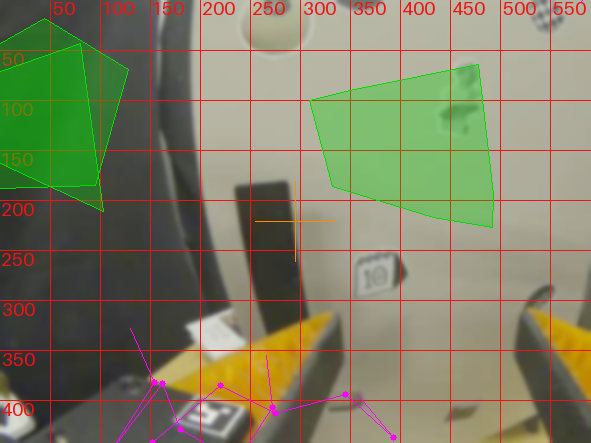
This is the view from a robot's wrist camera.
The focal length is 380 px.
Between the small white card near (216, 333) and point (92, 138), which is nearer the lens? the small white card near (216, 333)
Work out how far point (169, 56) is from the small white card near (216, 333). 1.15 metres
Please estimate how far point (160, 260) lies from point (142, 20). 1.07 metres
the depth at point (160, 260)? 1.51 metres
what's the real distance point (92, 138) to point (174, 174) 0.39 metres
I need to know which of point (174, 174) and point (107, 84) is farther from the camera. point (174, 174)
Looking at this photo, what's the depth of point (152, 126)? 1.40 metres
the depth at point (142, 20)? 1.25 metres
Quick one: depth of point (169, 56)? 1.34 metres
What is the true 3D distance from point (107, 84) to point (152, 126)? 0.27 metres
